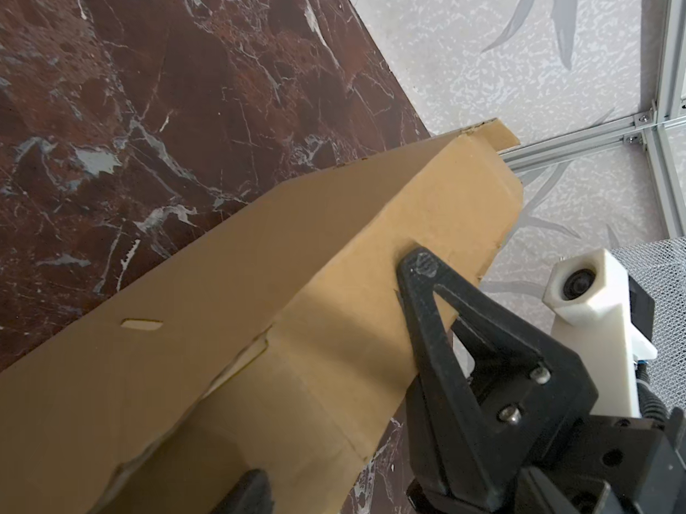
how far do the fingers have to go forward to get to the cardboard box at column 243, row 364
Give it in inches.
About 0.5in.
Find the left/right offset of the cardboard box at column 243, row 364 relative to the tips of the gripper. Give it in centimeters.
3.8cm left.
